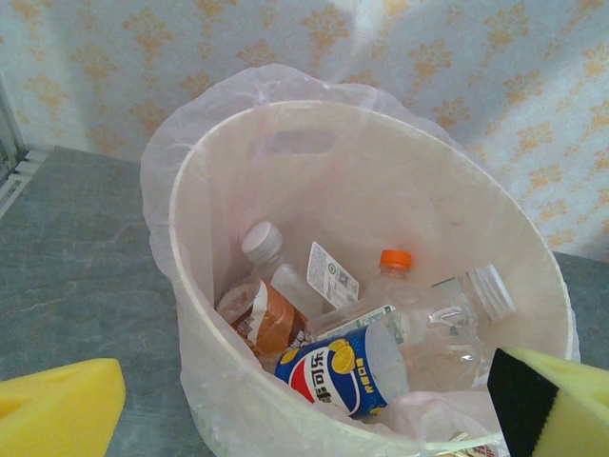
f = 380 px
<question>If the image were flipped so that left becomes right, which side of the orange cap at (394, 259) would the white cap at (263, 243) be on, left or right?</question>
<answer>Right</answer>
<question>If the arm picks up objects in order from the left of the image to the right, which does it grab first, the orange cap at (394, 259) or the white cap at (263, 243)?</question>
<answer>The white cap</answer>
